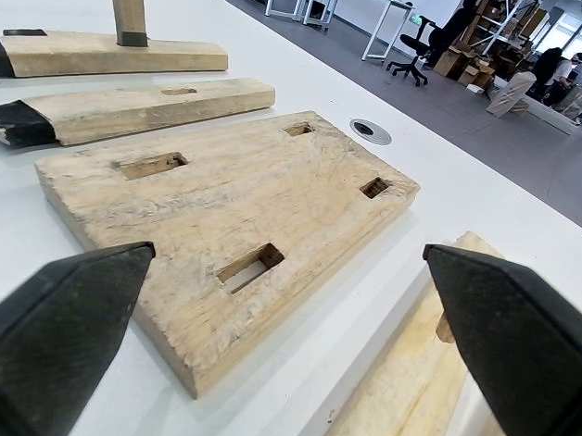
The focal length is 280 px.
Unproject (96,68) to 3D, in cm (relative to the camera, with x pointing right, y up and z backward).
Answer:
(-17.6, 13.5, -26.2)

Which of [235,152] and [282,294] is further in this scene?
[235,152]

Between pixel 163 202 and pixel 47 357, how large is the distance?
109 millimetres

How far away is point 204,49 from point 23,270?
0.30m

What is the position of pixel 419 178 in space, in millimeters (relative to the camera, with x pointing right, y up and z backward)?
(143, 44, -317)

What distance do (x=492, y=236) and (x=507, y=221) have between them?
0.05 metres

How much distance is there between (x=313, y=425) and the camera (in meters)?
0.12

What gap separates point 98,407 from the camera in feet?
0.33

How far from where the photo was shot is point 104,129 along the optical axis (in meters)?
0.20

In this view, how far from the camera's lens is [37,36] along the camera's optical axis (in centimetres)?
23.9

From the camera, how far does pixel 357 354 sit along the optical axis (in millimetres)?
145

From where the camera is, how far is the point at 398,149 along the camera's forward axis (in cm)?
35.5

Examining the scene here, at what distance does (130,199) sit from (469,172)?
39.1 cm

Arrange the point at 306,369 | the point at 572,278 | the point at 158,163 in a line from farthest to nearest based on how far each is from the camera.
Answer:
the point at 572,278
the point at 158,163
the point at 306,369

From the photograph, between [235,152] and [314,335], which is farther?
[235,152]

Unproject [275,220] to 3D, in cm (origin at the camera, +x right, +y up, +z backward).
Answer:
(-0.9, -0.2, -16.7)

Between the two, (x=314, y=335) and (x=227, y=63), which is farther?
(x=227, y=63)

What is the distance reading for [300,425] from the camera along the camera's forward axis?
11.4 cm

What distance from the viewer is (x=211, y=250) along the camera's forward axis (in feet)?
0.46

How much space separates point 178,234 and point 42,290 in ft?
0.28

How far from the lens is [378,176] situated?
9.41 inches

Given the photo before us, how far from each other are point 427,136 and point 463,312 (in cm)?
40.6

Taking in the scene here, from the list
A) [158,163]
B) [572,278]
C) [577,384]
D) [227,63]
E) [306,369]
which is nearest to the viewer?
[577,384]
